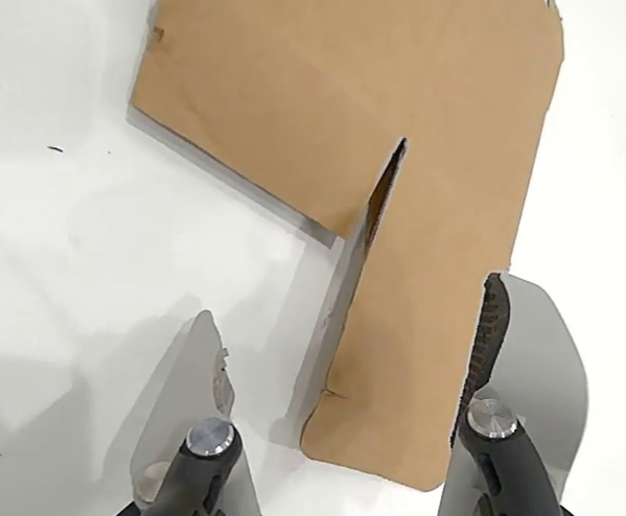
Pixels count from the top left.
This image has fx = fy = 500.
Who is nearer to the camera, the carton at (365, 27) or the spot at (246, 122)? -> the spot at (246, 122)
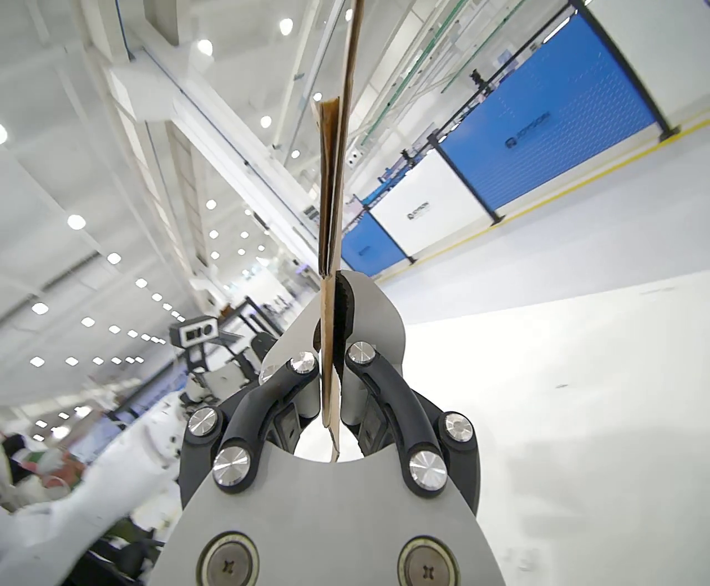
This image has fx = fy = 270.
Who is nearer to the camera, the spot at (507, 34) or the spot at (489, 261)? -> the spot at (489, 261)
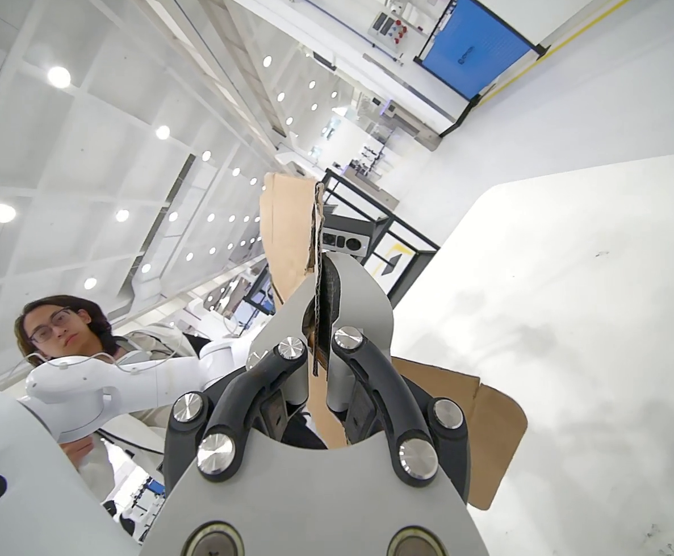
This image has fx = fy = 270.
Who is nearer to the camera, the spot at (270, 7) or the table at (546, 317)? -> the table at (546, 317)
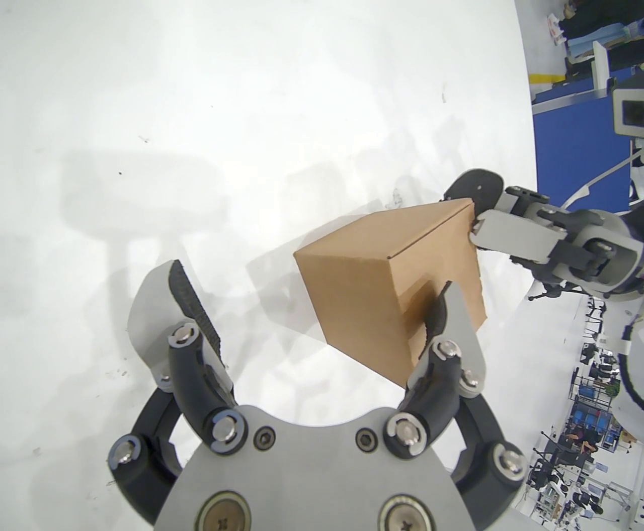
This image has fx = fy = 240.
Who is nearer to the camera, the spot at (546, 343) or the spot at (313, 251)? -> the spot at (313, 251)
